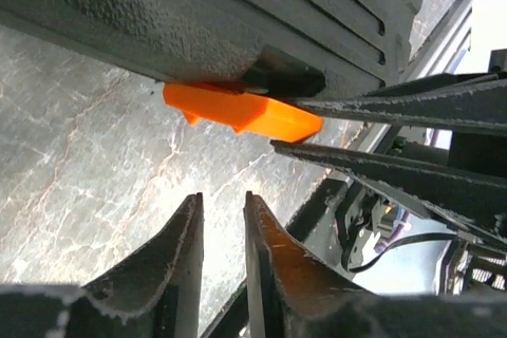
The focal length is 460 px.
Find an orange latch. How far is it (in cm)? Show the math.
Pixel: (255, 114)
Opposite edges: (238, 133), (245, 93)
Size in the image = √((245 − 238)² + (133 − 93)²) = 41 px
Real size ≈ 1.3 cm
Distance = focal length × real size ÷ size in the image = 460 × 1.3 ÷ 41 = 14.6 cm
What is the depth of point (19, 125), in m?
0.155
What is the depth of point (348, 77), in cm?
18.9
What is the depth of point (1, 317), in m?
0.033
